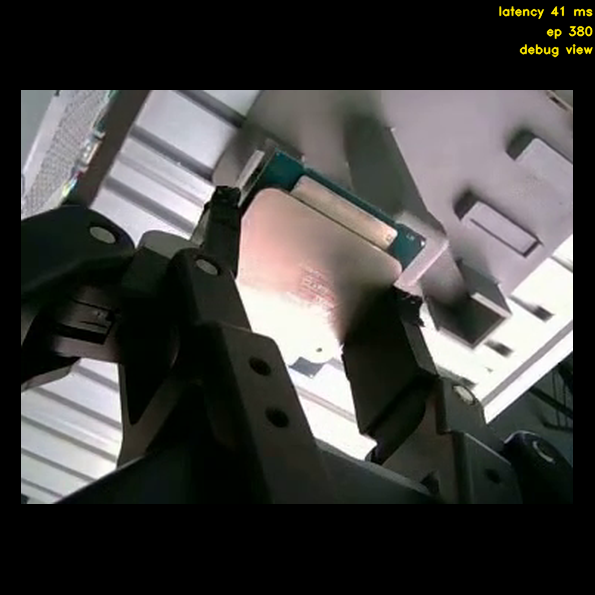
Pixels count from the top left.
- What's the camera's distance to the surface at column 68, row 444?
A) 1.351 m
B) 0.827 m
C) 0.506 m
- C
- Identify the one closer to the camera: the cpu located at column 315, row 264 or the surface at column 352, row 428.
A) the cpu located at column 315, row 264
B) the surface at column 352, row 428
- A
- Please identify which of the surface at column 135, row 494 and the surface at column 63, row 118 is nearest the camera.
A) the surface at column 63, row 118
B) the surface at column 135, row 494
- B
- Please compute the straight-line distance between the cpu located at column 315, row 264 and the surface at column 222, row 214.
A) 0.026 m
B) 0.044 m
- A
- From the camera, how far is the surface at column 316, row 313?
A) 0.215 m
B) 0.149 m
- B
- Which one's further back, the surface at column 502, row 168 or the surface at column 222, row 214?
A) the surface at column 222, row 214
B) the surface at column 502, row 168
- B
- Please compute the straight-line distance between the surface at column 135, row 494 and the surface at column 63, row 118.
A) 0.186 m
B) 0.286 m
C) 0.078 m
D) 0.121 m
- A
